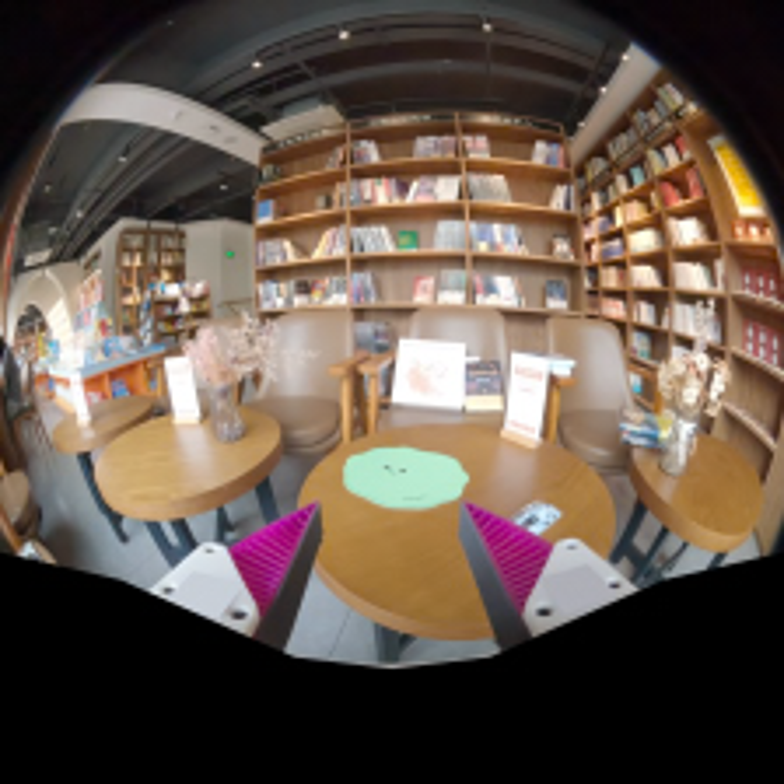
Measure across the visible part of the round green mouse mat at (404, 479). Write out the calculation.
Real size ≈ 24.3 cm
Edge pixels: (344, 479), (467, 479)
Apparent size = 467 − 344 = 123 px
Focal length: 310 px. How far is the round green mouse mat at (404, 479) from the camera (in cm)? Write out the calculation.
Depth = focal length × real size / apparent size = 310 × 24.3 / 123 = 61.2 cm
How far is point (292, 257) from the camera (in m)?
2.28
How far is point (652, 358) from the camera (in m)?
2.35
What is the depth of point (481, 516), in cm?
13.4
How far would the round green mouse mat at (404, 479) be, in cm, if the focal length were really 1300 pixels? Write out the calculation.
Depth = focal length × real size / apparent size = 1300 × 24.3 / 123 = 256.8 cm
